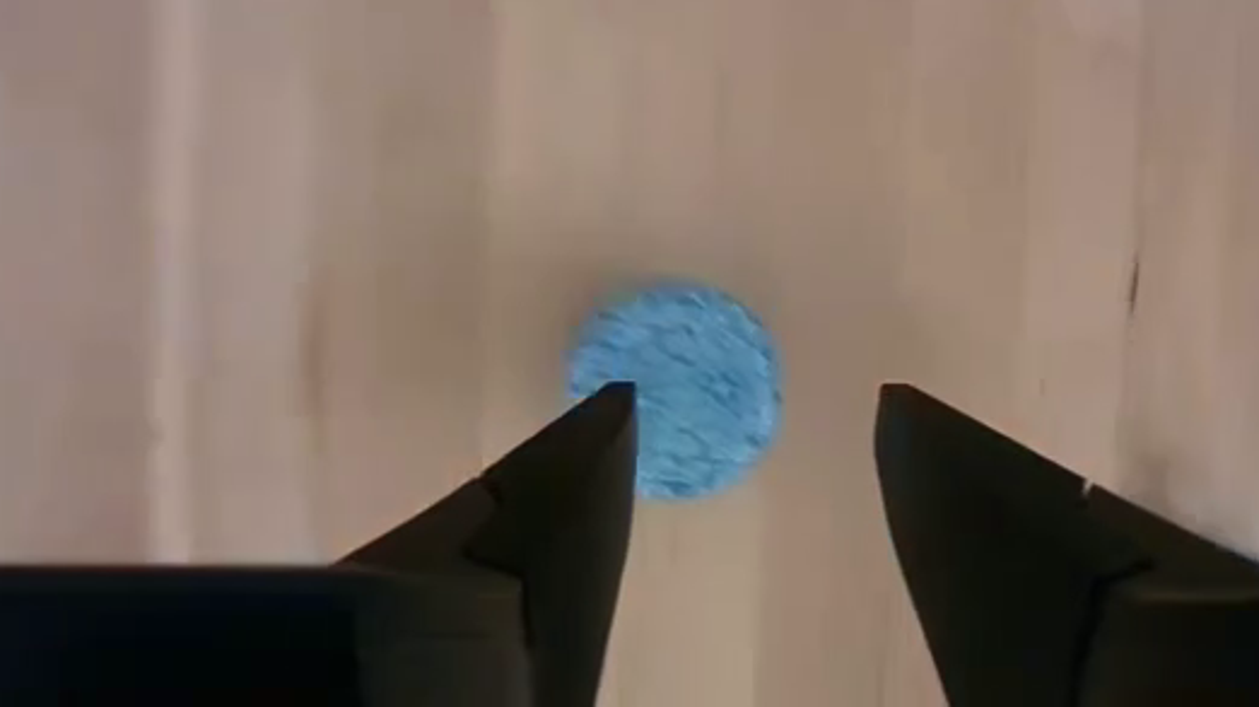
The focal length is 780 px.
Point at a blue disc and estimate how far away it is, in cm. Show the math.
Position in the image: (671, 341)
Edge pixels: (624, 299), (744, 471)
Size in pixels = √((744 − 624)² + (471 − 299)²) = 210 px
Actual size ≈ 6.0 cm
Distance = focal length × actual size ÷ size in pixels = 780 × 6.0 ÷ 210 = 22.3 cm
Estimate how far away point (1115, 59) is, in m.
0.289
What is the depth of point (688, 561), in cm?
26.1
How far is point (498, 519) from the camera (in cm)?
6.6
